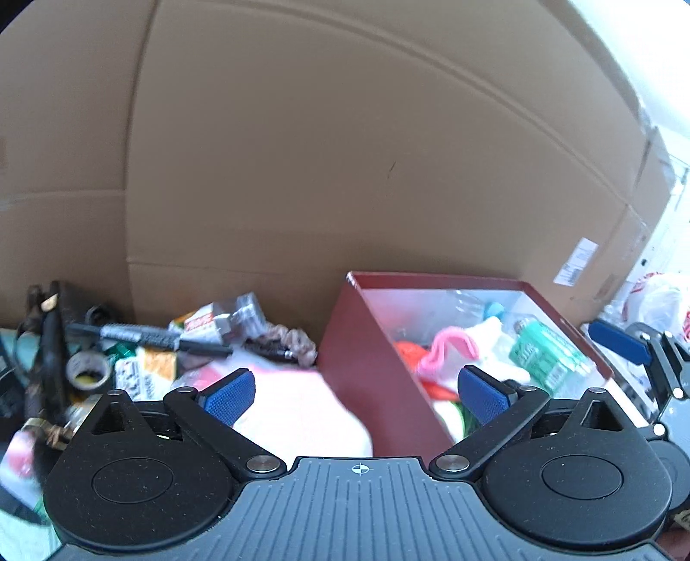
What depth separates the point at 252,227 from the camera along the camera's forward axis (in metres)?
0.248

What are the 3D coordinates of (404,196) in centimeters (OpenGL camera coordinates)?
(4.2, 8.3, -27.4)

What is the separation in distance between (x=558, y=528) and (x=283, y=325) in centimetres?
30.3

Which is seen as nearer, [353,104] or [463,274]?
[353,104]

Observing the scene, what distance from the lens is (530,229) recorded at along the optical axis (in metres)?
0.354

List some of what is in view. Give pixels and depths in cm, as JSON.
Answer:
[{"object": "red box", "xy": [371, 371], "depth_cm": 22.6}]

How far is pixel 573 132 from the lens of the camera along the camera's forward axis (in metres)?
0.278

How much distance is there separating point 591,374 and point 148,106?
18.82 inches

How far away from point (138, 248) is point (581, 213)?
20.86 inches

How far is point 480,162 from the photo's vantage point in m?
0.272

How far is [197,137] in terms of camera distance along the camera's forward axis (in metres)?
0.189

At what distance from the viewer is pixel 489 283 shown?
36.4 centimetres

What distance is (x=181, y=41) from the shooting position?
141 millimetres

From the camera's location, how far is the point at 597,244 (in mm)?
438

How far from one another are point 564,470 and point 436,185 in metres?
0.265

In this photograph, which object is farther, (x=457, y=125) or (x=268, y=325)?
(x=268, y=325)

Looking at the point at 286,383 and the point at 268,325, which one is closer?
the point at 286,383

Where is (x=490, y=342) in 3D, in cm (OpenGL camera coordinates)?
(12.7, -4.8, -28.5)
